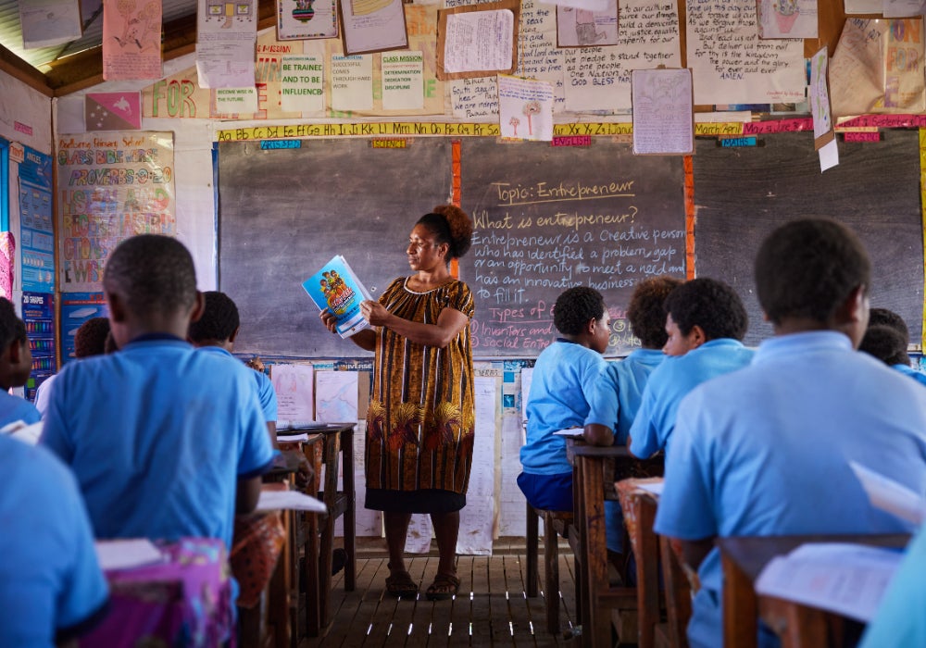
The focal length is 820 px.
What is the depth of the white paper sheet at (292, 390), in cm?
466.8
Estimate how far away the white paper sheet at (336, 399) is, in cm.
467.6
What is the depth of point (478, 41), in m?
3.713
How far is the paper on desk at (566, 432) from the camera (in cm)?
293.8
